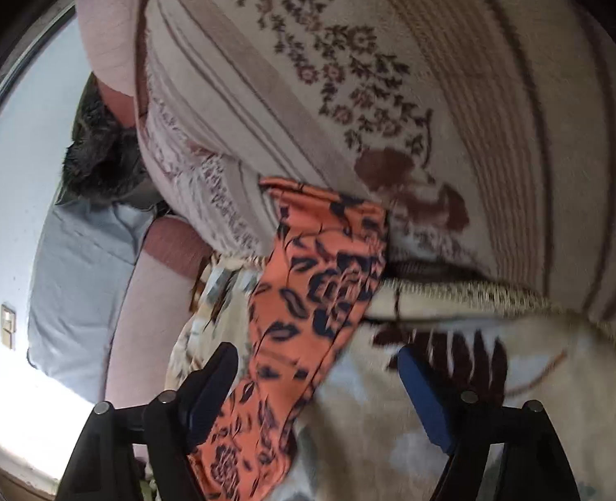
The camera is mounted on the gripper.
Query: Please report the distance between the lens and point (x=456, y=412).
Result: I'd estimate 5.7 centimeters.
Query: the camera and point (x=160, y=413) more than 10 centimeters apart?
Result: no
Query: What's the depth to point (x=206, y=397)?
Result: 7.2 centimeters from the camera.
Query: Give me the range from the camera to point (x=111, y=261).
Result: I'd estimate 52.3 centimeters.
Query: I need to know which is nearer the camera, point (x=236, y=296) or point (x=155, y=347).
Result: Looks like point (x=236, y=296).
